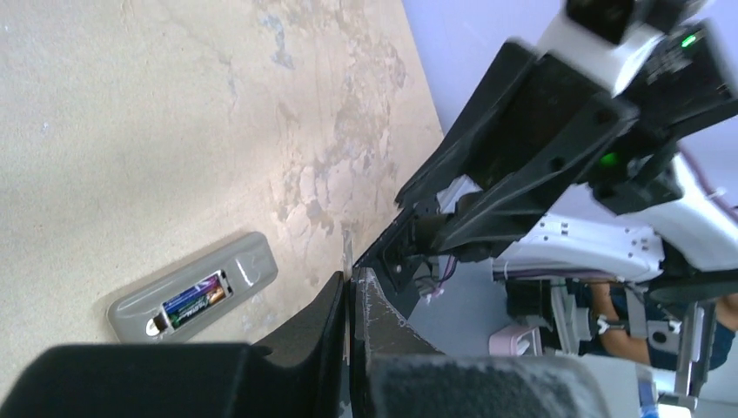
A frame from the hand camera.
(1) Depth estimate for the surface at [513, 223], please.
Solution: 24.6 centimetres or so.
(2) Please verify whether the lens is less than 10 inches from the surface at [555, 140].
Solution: yes
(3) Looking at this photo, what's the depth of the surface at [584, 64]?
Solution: The depth is 21.7 centimetres.
